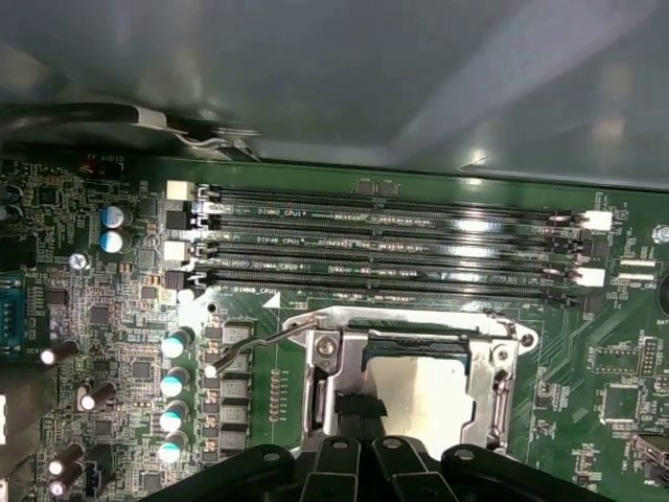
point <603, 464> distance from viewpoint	17.7 cm.
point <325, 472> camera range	9.3 cm.
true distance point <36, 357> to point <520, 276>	19.2 cm.
